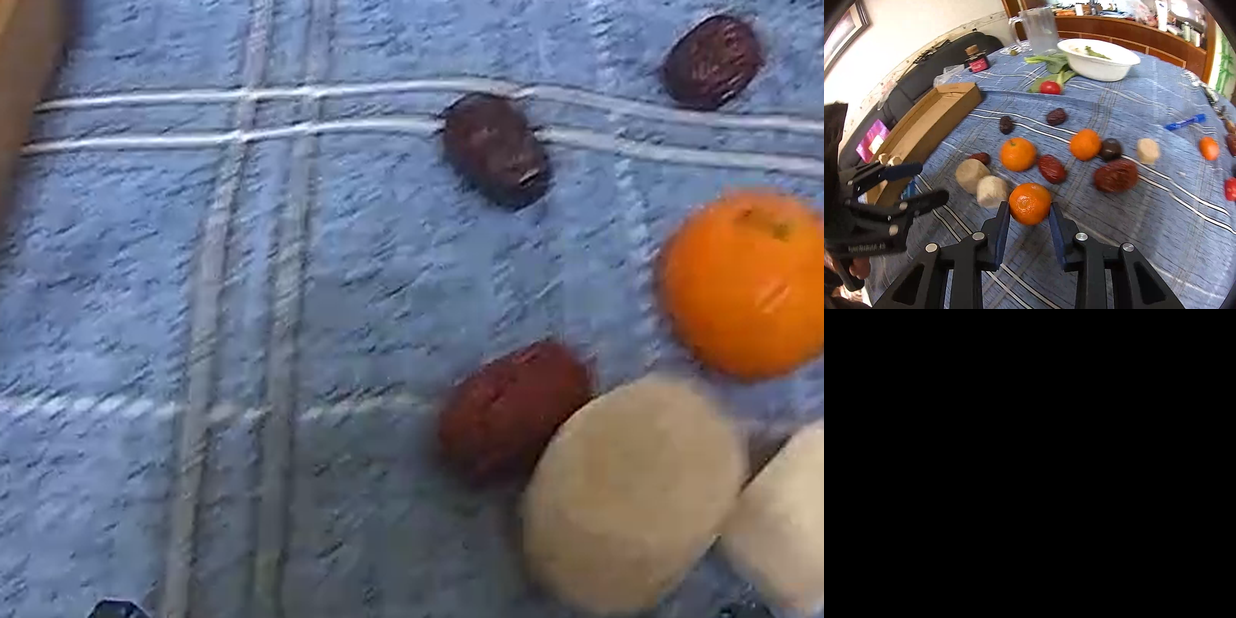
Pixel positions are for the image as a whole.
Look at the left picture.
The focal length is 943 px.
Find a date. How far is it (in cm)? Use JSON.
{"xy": [511, 409], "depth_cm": 15.8}
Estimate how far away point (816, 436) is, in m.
0.14
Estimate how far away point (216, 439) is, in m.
0.17
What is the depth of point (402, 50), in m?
0.22
